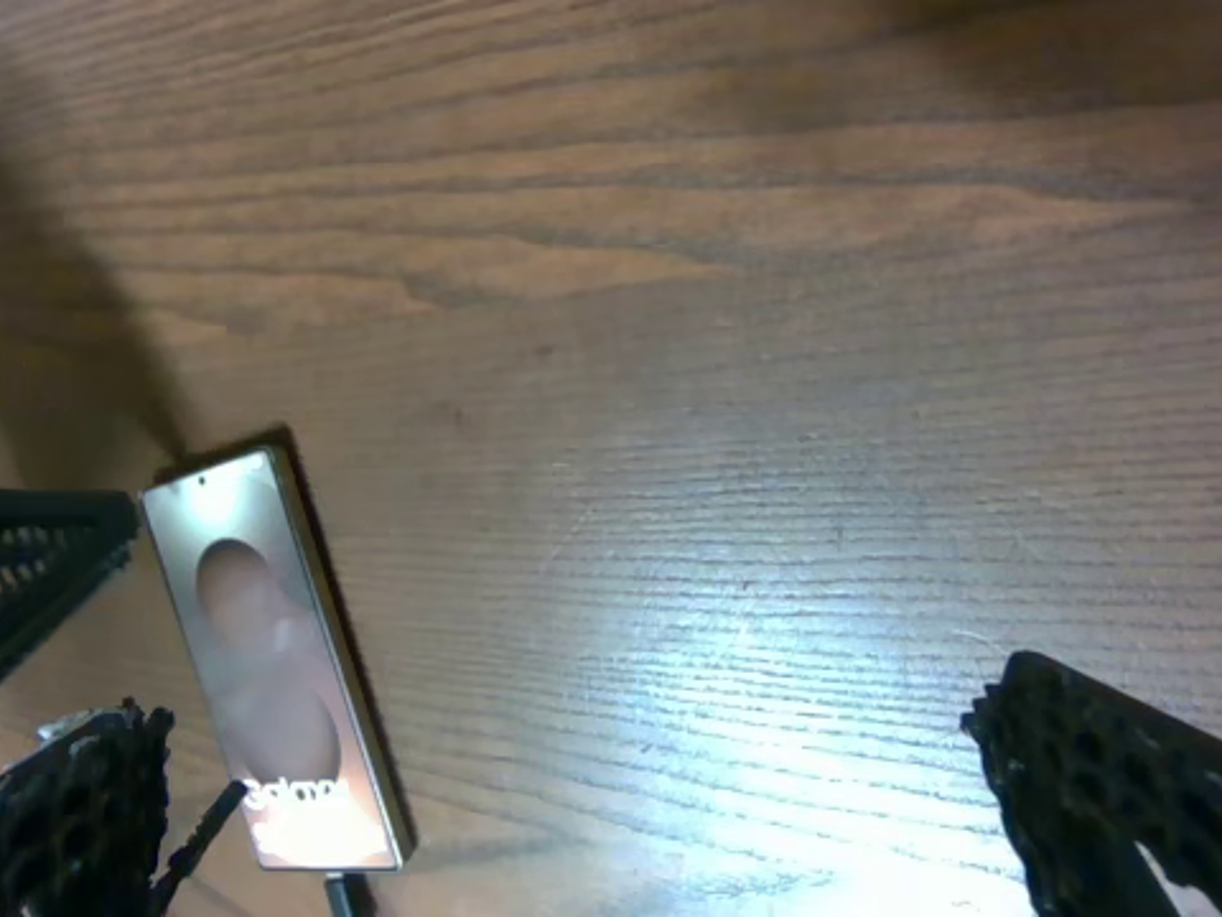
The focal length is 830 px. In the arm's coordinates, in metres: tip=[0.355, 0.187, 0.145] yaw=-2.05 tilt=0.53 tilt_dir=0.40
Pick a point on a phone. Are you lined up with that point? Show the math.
Phone: pixel (273, 666)
Going straight down, the gripper lands at: (773, 530)
Offset right in the picture ~ -0.181 m
Offset up in the picture ~ -0.067 m
Picture right, in the arm's axes = (cos(yaw), sin(yaw)) = (cos(-2.05), sin(-2.05)) = (-0.461, -0.887)
Picture up, in the arm's axes = (-sin(yaw), cos(yaw)) = (0.887, -0.461)
Move = offset right * picture right + offset up * picture up = -0.181 * (-0.461, -0.887) + (-0.067) * (0.887, -0.461) = (0.024, 0.191) m
New position = tip + move = (0.355, 0.187) + (0.024, 0.191) = (0.379, 0.378) m
Length of the move = sqrt(0.024**2 + 0.191**2) = 0.193 m
Lined up (within 0.02 m)? 0.193 >= 0.02, so no
